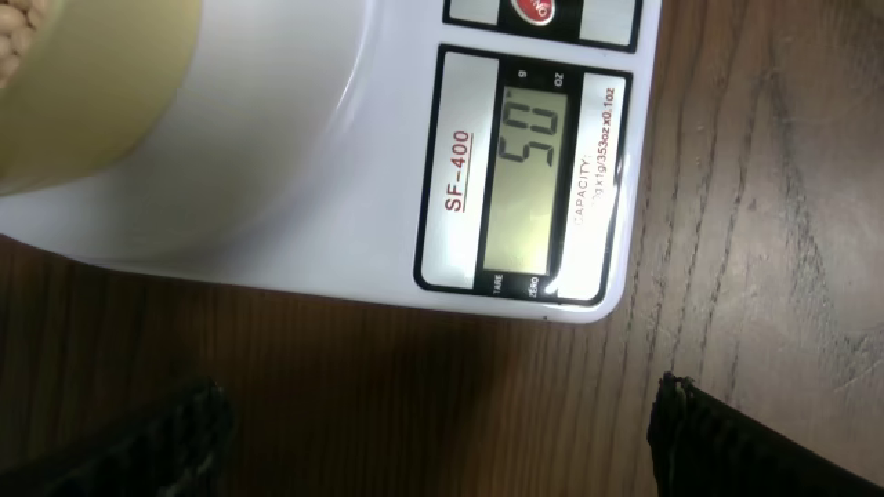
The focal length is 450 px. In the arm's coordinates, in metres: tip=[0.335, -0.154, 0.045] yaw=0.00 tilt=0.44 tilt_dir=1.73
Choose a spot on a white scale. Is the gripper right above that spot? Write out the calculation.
White scale: at (388, 158)
Going straight down, the gripper lands at: (453, 348)
Error right in the image ≈ -0.017 m
Error up in the image ≈ 0.058 m
Image right, in the arm's axes = (cos(yaw), sin(yaw)) = (cos(0.00), sin(0.00)) = (1.000, 0.000)
Image up, in the arm's axes = (-sin(yaw), cos(yaw)) = (0.000, 1.000)
Move = error right × image right + error up × image up = -0.017 × (1.000, 0.000) + 0.058 × (0.000, 1.000) = (-0.017, 0.058) m
Goal = tip + move = (0.335, -0.154) + (-0.017, 0.058) = (0.318, -0.096) m
Length of the move = √((-0.017)² + 0.058²) = 0.060 m
Lined up (within 0.02 m)? 0.060 ≥ 0.02, so no
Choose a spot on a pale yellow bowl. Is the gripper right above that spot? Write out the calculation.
Pale yellow bowl: at (87, 95)
Going straight down, the gripper lands at: (453, 348)
Error right in the image ≈ -0.063 m
Error up in the image ≈ 0.061 m
Image right, in the arm's axes = (cos(yaw), sin(yaw)) = (cos(0.00), sin(0.00)) = (1.000, 0.000)
Image up, in the arm's axes = (-sin(yaw), cos(yaw)) = (0.000, 1.000)
Move = error right × image right + error up × image up = -0.063 × (1.000, 0.000) + 0.061 × (0.000, 1.000) = (-0.063, 0.061) m
Goal = tip + move = (0.335, -0.154) + (-0.063, 0.061) = (0.272, -0.093) m
Length of the move = √((-0.063)² + 0.061²) = 0.088 m
Lined up (within 0.02 m)? 0.088 ≥ 0.02, so no
